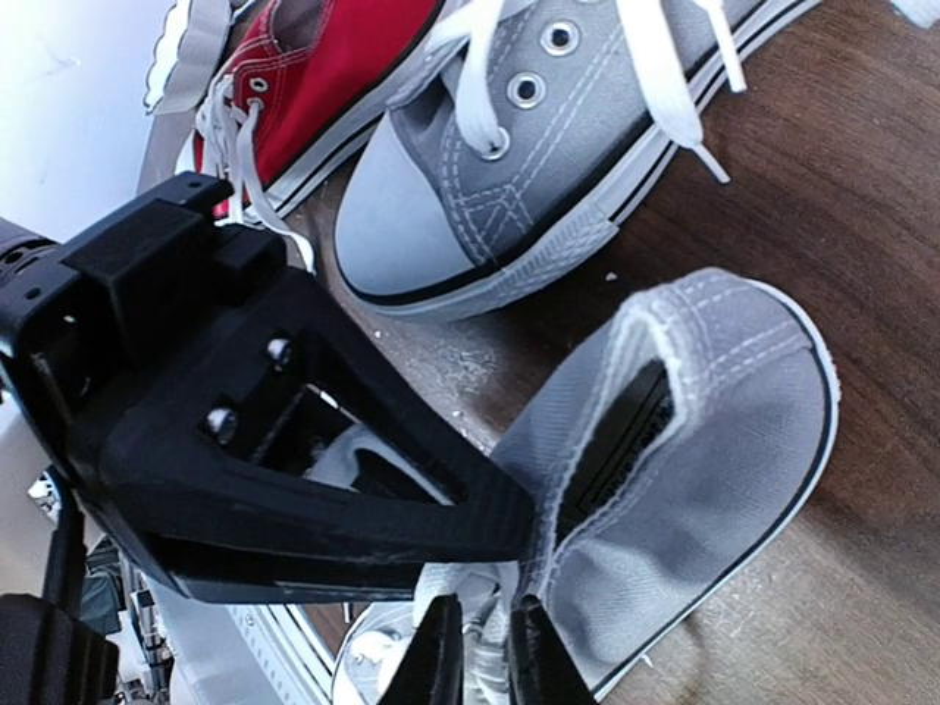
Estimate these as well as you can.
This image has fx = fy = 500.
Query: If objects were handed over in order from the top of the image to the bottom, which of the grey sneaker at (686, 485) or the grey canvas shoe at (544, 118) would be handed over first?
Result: the grey canvas shoe
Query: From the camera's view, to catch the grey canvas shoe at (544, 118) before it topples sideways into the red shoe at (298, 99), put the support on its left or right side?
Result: left
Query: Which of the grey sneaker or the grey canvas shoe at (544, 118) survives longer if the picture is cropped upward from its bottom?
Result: the grey canvas shoe
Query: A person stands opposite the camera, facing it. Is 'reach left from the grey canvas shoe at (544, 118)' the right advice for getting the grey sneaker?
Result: yes
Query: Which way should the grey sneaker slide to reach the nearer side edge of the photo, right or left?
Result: right
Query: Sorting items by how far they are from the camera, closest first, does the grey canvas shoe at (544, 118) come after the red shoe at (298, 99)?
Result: no
